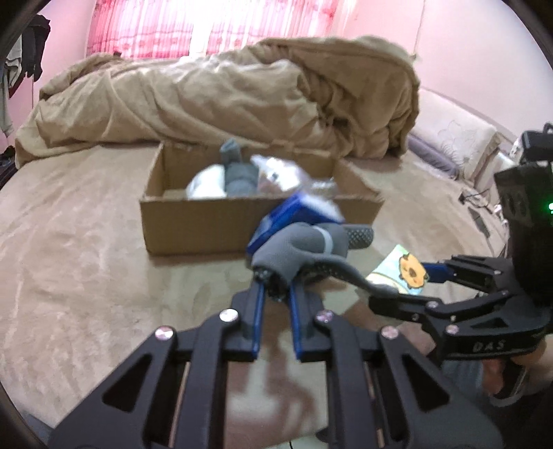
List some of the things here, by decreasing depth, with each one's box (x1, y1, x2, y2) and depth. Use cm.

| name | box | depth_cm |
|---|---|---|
| beige blanket | [16, 37, 419, 166] | 42.4 |
| rolled gray sock | [220, 139, 259, 197] | 22.8 |
| clear plastic bag | [251, 155, 313, 194] | 18.5 |
| cardboard box | [140, 143, 383, 255] | 15.7 |
| blue plastic package | [246, 191, 345, 256] | 15.0 |

